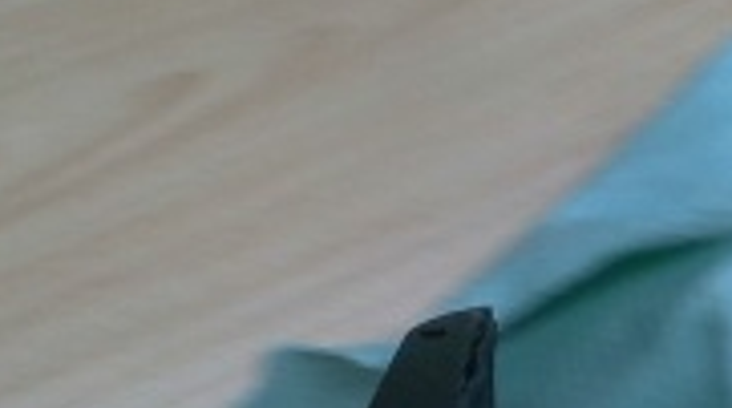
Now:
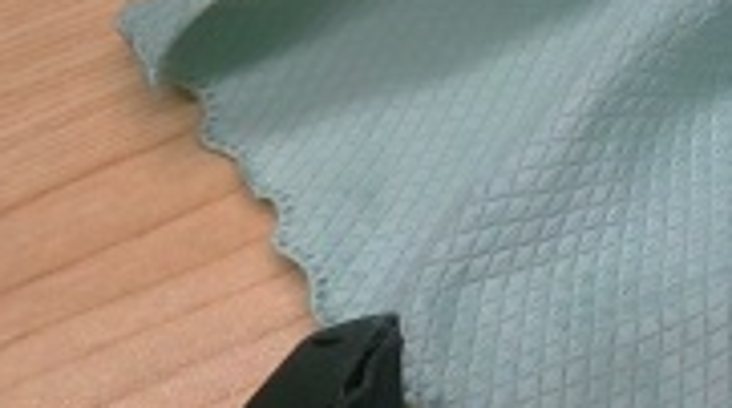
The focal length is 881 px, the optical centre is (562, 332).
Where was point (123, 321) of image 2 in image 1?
out of view
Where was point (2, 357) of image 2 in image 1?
out of view
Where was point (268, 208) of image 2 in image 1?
out of view
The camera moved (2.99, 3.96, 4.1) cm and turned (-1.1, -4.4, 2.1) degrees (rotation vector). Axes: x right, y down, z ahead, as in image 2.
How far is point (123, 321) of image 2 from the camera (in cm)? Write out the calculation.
Match in image 1: out of view, so can't triangulate
Estimated depth ≈ 11.9 cm
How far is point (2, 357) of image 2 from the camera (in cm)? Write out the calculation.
Match in image 1: out of view, so can't triangulate
Estimated depth ≈ 11.6 cm
